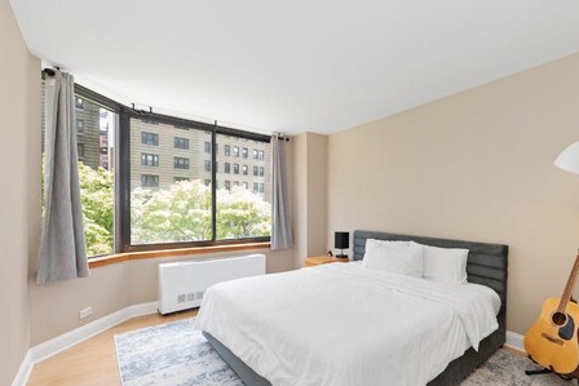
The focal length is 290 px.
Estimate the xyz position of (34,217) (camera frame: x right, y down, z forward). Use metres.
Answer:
(-2.17, 0.24, 2.98)

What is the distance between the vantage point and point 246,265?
433cm

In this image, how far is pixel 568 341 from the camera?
1.69 meters

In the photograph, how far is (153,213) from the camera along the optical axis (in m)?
4.23

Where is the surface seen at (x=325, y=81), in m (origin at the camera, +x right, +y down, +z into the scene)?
(0.40, -1.11, 3.05)

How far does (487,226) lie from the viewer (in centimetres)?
265

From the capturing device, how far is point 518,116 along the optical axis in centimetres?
248

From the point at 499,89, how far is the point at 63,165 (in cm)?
415

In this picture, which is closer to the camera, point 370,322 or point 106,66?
point 370,322

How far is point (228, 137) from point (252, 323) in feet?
11.1

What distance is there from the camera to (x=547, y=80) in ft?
7.56

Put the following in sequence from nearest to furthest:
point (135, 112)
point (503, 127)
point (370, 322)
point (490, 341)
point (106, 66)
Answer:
1. point (370, 322)
2. point (490, 341)
3. point (503, 127)
4. point (106, 66)
5. point (135, 112)

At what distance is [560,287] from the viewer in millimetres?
2079

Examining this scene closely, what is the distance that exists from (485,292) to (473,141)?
5.02 feet

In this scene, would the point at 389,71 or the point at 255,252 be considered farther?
the point at 255,252

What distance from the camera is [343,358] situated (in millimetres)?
1385

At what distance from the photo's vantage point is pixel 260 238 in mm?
5014

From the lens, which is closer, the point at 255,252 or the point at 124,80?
the point at 124,80

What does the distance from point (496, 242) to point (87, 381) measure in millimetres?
3719

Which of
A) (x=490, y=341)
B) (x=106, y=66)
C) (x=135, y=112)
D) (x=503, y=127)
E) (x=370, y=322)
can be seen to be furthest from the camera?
(x=135, y=112)

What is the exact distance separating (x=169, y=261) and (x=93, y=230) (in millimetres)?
909

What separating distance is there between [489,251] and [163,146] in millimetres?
4151

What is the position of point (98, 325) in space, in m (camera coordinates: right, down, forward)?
(-1.99, 1.46, 3.47)
